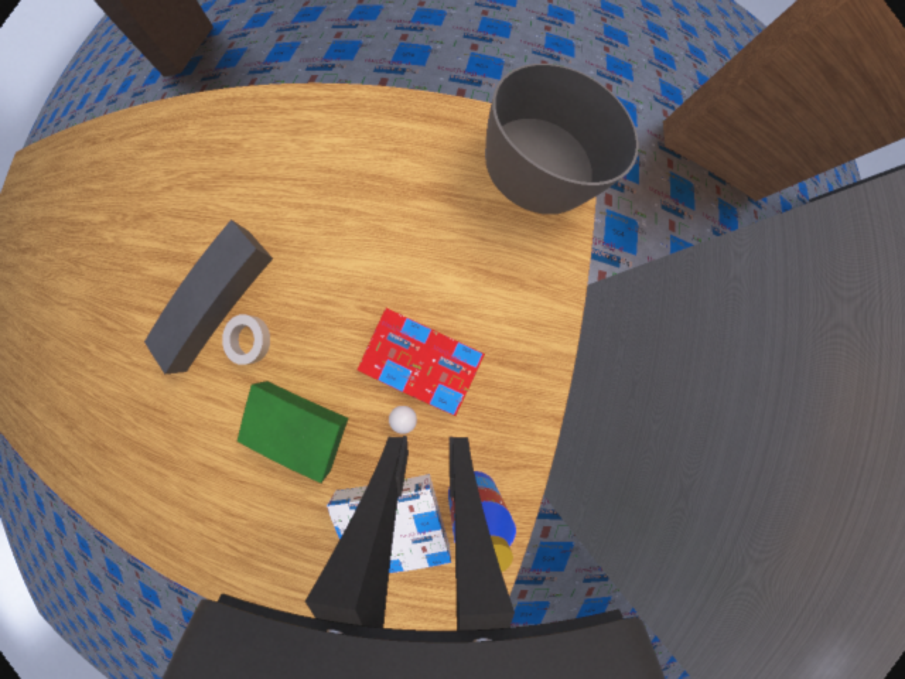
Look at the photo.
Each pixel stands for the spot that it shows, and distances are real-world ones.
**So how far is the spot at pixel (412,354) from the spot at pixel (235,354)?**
Roughly 0.19 metres.

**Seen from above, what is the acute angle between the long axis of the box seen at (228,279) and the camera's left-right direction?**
Roughly 46°.

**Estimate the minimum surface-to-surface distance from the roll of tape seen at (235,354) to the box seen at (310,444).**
Roughly 0.02 metres.

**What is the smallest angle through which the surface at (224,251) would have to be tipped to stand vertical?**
Roughly 90°.

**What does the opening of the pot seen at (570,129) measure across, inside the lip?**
Roughly 0.14 metres.

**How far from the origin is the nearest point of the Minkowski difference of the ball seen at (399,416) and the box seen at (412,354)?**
Roughly 0.01 metres.

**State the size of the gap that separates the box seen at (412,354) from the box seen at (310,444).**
Roughly 0.05 metres.

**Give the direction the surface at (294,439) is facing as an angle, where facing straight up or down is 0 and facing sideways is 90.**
Roughly 0°.

